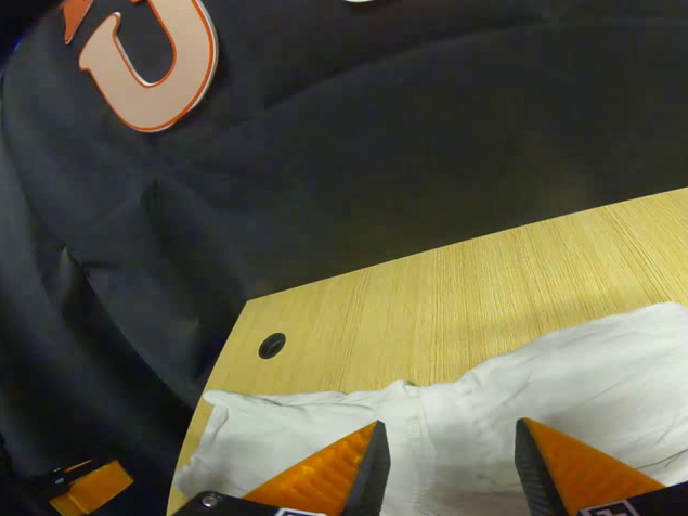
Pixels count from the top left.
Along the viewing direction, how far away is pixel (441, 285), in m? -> About 0.444m
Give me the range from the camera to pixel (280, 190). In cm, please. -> About 46.2cm
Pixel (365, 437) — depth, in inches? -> About 5.1in
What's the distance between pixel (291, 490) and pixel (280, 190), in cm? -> About 42.3cm
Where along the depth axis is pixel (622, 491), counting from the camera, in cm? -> About 5.2cm
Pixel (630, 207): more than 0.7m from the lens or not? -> No
